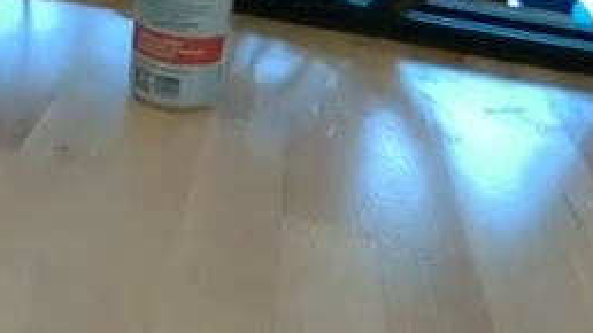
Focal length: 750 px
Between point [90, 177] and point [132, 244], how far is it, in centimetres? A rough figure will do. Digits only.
6

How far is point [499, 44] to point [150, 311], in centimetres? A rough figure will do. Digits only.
46

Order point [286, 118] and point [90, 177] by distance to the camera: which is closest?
point [90, 177]

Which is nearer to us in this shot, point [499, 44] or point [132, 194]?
point [132, 194]

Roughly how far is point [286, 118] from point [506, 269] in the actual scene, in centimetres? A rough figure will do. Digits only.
17

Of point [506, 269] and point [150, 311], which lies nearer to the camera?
point [150, 311]

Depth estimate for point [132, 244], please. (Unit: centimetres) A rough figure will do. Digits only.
33

